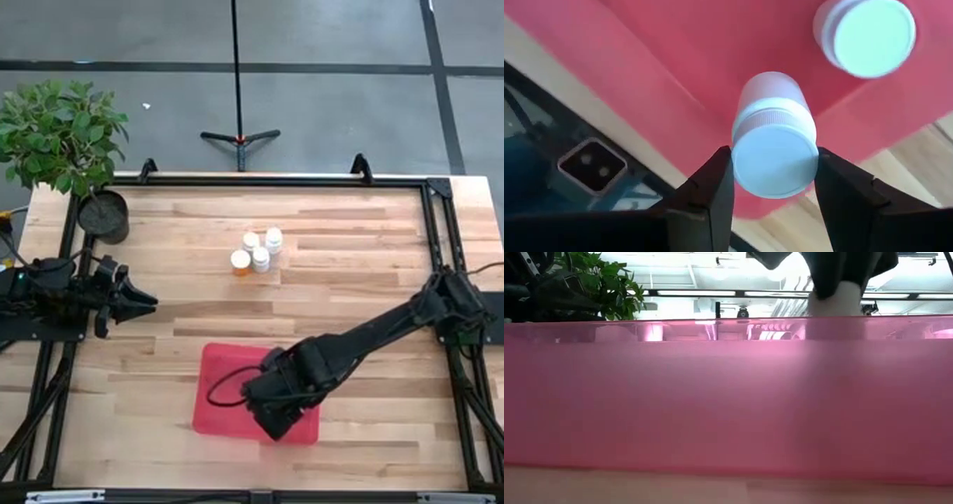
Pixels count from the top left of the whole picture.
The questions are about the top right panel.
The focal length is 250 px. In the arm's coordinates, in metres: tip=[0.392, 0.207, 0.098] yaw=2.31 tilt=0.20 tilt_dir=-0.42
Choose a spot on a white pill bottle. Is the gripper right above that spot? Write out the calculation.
White pill bottle: at (772, 106)
Going straight down, the gripper lands at: (777, 154)
Error right in the image ≈ -0.004 m
Error up in the image ≈ 0.019 m
Image right, in the arm's axes = (cos(yaw), sin(yaw)) = (cos(2.31), sin(2.31)) = (-0.674, 0.739)
Image up, in the arm's axes = (-sin(yaw), cos(yaw)) = (-0.739, -0.674)
Move = error right × image right + error up × image up = -0.004 × (-0.674, 0.739) + 0.019 × (-0.739, -0.674) = (-0.011, -0.016) m
Target = tip + move = (0.392, 0.207) + (-0.011, -0.016) = (0.381, 0.191) m
Length of the move = √((-0.011)² + (-0.016)²) = 0.019 m
Lined up (within 0.02 m)? 0.019 < 0.02, so yes
